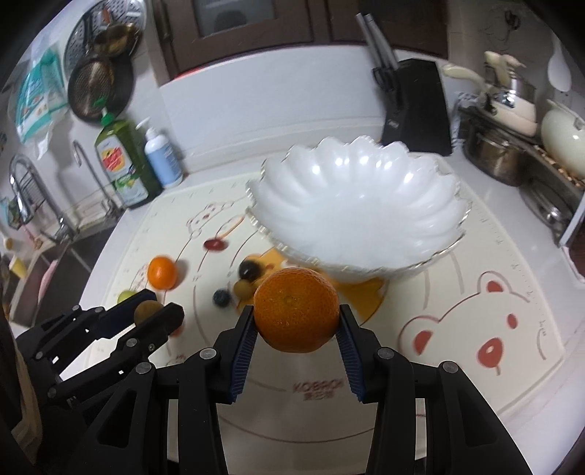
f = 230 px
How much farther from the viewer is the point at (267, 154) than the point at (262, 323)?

40.5 cm

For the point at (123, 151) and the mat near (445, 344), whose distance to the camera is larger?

The point at (123, 151)

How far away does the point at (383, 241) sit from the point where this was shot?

27.2 cm

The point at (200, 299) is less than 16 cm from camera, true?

No

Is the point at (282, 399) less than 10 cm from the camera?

No

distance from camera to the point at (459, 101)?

35.5 cm

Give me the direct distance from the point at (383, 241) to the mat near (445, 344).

14.8 cm

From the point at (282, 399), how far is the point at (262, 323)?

12.3 cm

